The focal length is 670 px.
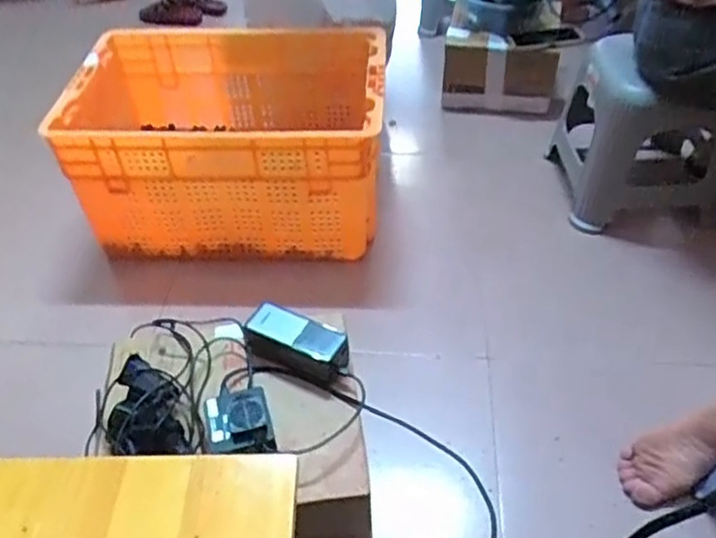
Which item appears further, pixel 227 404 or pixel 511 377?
pixel 511 377

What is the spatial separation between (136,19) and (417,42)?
0.854m

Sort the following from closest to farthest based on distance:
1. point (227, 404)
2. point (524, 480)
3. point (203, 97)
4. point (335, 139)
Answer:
1. point (227, 404)
2. point (524, 480)
3. point (335, 139)
4. point (203, 97)

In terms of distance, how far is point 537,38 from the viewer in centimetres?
172.0

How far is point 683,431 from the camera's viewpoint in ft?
3.121

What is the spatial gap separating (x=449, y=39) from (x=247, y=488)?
4.991ft

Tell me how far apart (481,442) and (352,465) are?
34.2cm

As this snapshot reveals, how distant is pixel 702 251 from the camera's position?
131.8 centimetres

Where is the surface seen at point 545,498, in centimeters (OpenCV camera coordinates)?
(27.2, 33.3, 96.0)

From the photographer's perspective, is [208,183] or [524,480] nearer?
[524,480]

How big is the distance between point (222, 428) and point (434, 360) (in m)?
0.531

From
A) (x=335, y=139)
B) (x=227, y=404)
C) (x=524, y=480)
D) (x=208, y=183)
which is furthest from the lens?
(x=208, y=183)

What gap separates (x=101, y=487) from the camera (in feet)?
1.514

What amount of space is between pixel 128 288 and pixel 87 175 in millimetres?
300

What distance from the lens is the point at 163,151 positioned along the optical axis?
3.824ft

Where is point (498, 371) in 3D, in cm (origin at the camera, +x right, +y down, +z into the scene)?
(27.9, 20.4, 131.6)

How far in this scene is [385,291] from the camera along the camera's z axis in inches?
57.16

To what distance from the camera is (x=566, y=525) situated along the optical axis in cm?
91.7

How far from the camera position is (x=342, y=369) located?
83.2cm

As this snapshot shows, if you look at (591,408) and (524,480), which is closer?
(524,480)

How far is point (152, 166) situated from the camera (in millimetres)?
1184

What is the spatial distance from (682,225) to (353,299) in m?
0.682

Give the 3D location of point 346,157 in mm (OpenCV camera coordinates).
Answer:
(-19, -186, 1115)
